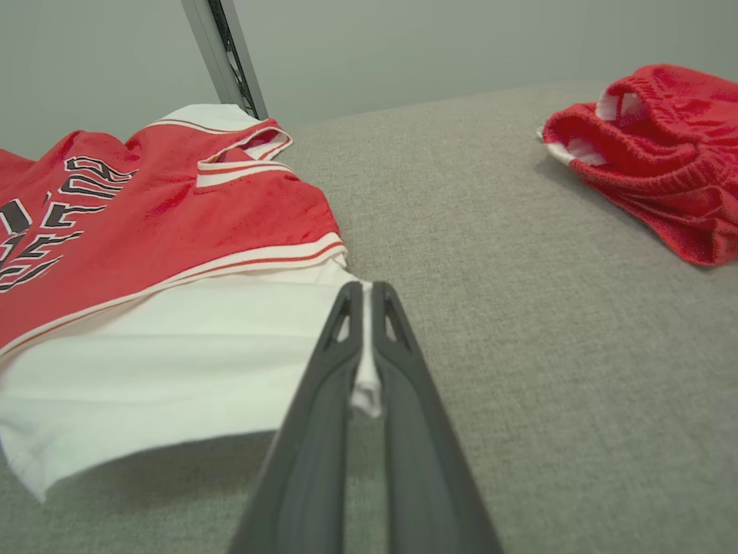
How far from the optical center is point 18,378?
5.07 inches

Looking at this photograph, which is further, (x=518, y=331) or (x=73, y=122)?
(x=73, y=122)

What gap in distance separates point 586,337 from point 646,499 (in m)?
0.058

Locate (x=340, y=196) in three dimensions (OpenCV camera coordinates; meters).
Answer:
(-0.018, -0.052, 0.244)

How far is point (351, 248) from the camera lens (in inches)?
8.03

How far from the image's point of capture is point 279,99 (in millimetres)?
649

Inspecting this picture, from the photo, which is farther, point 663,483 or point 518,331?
point 518,331

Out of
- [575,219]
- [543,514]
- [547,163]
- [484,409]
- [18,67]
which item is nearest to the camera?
[543,514]

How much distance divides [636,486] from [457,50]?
66.5cm

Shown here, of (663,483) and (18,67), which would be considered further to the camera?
(18,67)

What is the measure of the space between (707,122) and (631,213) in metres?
0.068

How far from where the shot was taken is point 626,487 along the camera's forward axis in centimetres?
11.3

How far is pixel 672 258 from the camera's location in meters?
0.172

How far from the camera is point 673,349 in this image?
141 mm

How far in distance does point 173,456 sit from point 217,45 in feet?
2.125

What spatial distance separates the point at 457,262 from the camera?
0.186 m

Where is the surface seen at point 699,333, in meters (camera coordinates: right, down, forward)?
(0.130, 0.022, 0.144)

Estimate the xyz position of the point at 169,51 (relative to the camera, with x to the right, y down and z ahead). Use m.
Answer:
(-0.313, -0.353, 0.581)

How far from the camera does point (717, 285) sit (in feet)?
0.521

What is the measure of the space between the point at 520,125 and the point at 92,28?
644 millimetres

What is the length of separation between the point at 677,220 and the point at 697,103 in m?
0.090

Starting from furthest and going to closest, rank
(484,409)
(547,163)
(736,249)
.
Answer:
(547,163) > (736,249) > (484,409)

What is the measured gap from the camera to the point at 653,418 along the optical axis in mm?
125
